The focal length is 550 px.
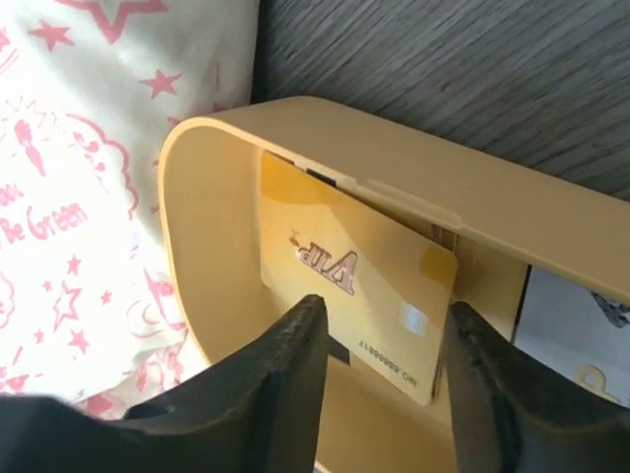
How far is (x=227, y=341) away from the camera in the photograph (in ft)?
0.673

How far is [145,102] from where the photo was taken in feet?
0.503

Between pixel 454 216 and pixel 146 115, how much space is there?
0.093 meters

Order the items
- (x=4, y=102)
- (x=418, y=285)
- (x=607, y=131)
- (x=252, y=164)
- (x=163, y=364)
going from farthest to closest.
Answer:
(x=163, y=364) → (x=4, y=102) → (x=252, y=164) → (x=418, y=285) → (x=607, y=131)

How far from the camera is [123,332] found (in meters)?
0.281

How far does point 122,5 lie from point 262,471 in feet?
0.356

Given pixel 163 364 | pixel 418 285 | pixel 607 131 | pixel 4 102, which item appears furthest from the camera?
pixel 163 364

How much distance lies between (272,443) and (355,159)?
2.61 inches

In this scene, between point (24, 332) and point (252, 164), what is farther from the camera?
point (24, 332)

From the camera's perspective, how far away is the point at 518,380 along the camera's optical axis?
8.4 centimetres

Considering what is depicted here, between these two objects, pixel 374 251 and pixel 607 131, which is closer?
pixel 607 131

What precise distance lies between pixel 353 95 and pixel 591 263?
95 millimetres

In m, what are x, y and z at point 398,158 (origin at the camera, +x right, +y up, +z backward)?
(0.020, 0.018, -0.128)

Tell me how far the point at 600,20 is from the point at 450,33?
0.122ft

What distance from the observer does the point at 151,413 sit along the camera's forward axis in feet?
0.251

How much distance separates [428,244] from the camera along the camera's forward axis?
149 mm

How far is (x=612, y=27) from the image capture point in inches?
4.14

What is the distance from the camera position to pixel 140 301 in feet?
0.880

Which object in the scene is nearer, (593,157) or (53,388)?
(593,157)

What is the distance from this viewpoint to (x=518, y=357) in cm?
9.5

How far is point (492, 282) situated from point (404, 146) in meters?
0.045

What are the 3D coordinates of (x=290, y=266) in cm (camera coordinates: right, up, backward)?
(-0.8, -1.0, -19.5)

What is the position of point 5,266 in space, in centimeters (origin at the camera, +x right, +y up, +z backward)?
(-16.1, -1.6, -31.3)
